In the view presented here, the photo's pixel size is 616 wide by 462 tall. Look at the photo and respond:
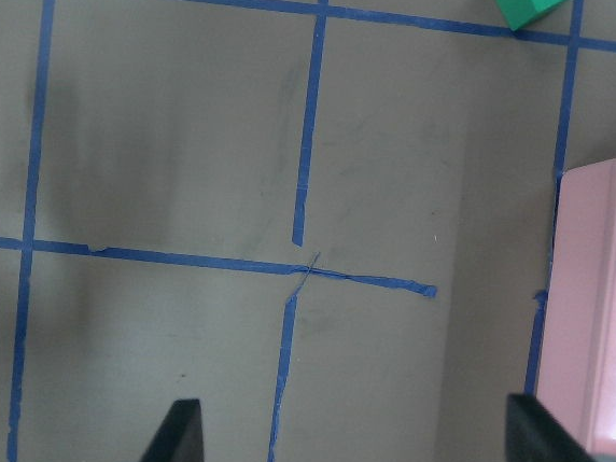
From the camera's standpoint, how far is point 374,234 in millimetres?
463

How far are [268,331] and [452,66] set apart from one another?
29.7 cm

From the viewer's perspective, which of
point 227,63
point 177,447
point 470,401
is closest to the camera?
point 177,447

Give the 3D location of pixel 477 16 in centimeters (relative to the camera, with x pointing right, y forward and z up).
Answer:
(15.4, 45.2, 19.5)

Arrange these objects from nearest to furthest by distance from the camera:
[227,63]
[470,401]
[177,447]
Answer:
1. [177,447]
2. [227,63]
3. [470,401]

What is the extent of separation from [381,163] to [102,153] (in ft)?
0.83

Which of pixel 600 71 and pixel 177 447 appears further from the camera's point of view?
pixel 600 71

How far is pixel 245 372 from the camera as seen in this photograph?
18.47 inches

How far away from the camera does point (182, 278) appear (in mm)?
461

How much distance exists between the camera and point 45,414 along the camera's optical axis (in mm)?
467

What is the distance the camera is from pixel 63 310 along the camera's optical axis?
0.46 m

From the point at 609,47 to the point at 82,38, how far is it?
0.48 metres

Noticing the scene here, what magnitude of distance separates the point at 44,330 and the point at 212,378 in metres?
0.16

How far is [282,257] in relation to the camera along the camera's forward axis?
1.518 feet

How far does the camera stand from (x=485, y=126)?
0.46m

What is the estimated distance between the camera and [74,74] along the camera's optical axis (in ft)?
1.46

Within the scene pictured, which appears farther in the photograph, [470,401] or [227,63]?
[470,401]

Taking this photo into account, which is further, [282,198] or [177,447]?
[282,198]

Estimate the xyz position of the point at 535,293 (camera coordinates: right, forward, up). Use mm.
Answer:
(216, 472, -59)

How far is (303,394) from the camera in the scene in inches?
18.59

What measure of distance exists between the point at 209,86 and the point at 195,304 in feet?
0.65

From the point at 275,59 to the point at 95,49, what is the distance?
0.16 meters

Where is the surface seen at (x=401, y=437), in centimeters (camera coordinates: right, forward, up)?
(8.9, 47.8, -19.8)
